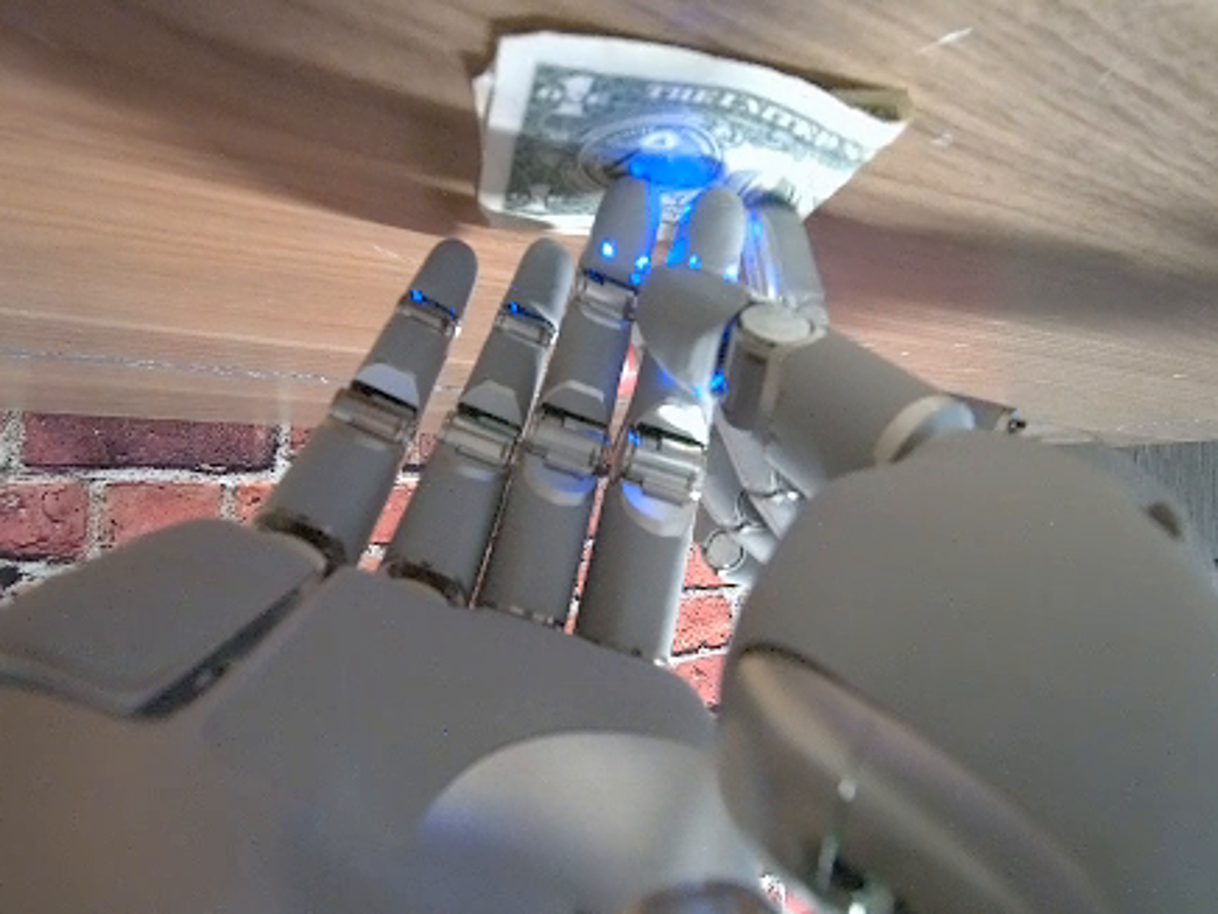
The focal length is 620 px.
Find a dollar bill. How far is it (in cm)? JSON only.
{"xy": [604, 107], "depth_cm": 11.2}
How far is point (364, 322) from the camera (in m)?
0.230
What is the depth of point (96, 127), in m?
0.122
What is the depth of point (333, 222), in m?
0.156
